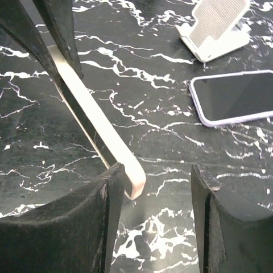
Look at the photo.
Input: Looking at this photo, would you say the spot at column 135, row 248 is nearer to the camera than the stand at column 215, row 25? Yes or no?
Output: Yes
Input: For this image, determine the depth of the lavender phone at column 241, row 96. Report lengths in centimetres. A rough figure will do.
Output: 34 centimetres
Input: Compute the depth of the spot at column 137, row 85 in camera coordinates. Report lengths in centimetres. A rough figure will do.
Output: 34 centimetres
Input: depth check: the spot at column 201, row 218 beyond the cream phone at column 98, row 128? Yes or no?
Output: No
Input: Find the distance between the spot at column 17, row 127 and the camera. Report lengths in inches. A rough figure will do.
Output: 12 inches
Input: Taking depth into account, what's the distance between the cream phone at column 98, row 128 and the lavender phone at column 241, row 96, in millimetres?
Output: 236 millimetres
